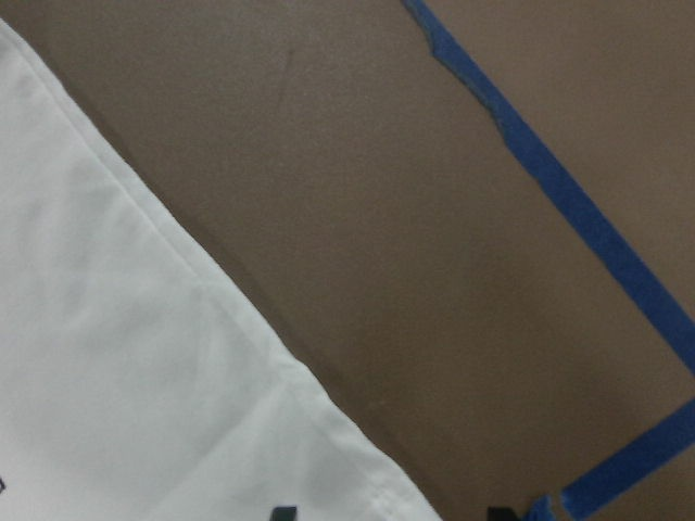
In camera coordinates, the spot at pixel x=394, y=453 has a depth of 16cm.
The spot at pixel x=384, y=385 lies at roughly 16cm from the camera.
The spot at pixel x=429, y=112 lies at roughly 17cm from the camera.
